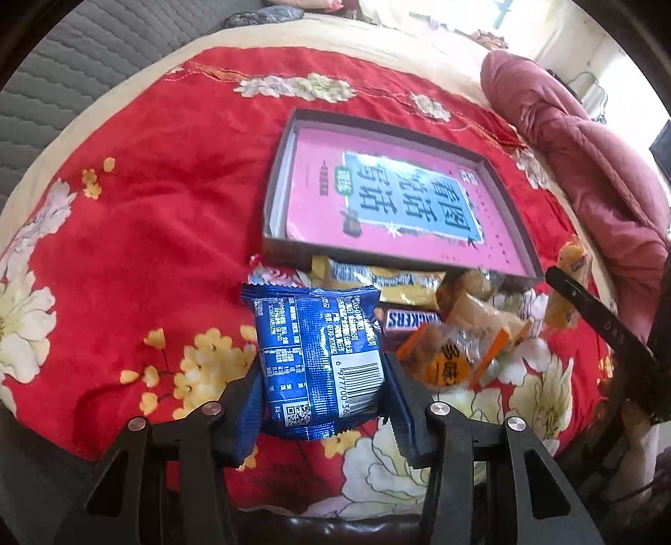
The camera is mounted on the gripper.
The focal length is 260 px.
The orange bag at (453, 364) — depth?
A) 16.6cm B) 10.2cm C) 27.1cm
A
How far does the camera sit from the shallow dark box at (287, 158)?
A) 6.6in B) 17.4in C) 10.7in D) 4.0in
C
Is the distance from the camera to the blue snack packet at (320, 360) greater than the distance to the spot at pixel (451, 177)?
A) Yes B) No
B
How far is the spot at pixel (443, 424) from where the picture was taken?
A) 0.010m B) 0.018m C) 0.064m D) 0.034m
C
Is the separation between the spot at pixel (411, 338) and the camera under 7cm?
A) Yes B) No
B
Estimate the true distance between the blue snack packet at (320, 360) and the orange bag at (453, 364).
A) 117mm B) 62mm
A
